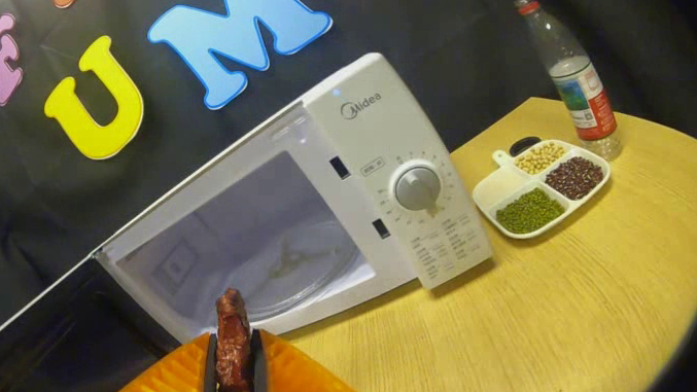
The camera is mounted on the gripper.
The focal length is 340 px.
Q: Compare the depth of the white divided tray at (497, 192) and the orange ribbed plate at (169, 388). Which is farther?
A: The white divided tray
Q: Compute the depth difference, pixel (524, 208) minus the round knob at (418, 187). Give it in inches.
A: Approximately 3.2 in
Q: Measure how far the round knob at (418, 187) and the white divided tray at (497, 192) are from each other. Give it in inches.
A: Approximately 7.4 in
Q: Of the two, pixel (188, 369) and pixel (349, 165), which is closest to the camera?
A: Pixel (188, 369)
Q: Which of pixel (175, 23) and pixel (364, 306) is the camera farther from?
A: Pixel (175, 23)
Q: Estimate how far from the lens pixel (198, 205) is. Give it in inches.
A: Approximately 10.9 in
